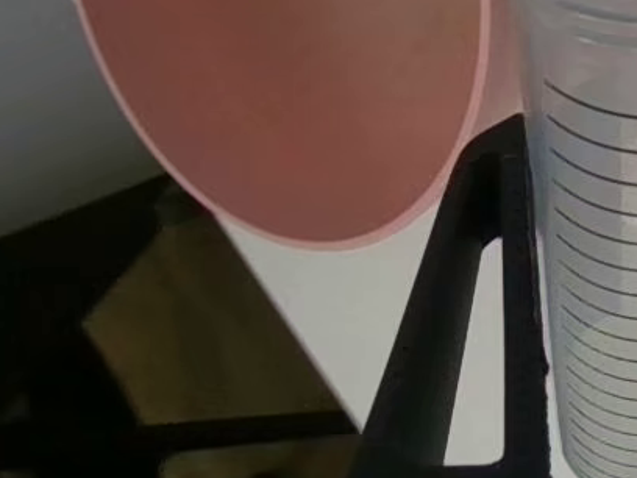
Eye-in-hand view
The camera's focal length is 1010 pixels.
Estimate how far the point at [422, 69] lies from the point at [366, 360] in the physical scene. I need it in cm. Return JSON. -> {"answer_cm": 15}
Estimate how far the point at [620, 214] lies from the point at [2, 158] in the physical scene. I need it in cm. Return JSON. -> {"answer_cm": 60}
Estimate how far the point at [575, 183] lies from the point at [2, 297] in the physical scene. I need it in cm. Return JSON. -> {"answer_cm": 94}
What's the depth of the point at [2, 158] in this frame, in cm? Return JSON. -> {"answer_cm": 67}
